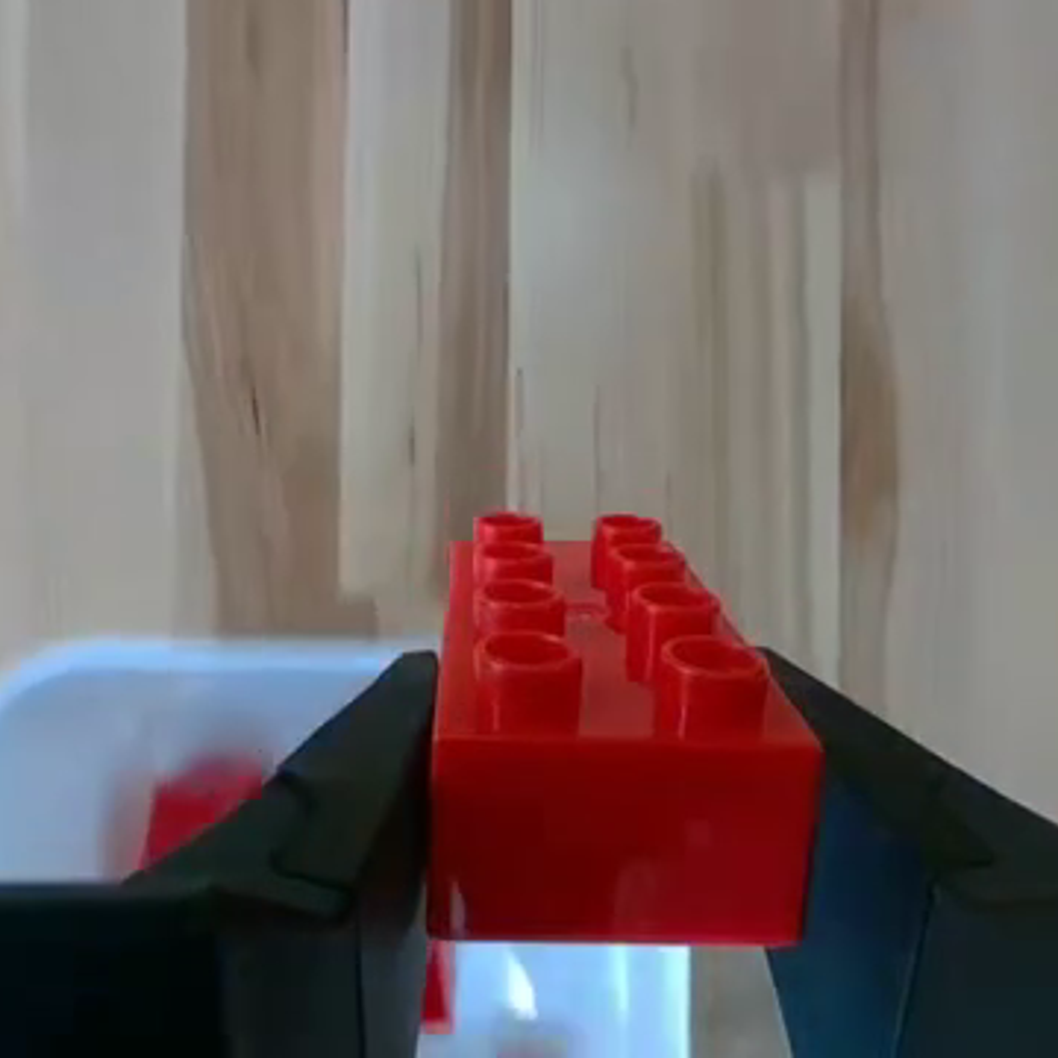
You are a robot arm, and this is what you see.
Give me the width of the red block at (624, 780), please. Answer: About 3.2 cm, judging by the image.
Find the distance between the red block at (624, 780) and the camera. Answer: Close to 7.6 cm.
